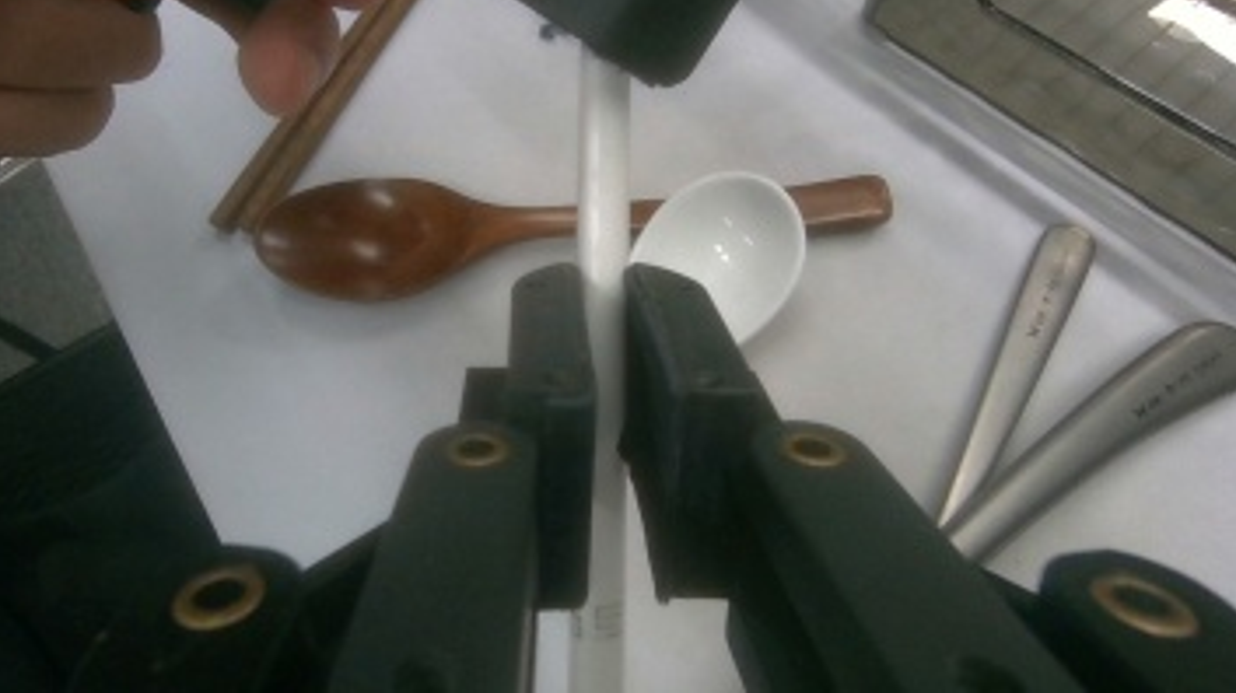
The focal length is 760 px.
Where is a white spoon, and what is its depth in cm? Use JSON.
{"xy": [723, 232], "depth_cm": 20.2}
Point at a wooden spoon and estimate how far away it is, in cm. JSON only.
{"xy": [362, 239], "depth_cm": 21.7}
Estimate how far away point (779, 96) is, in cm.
24.0
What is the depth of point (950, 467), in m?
0.18
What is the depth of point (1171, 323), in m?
0.19
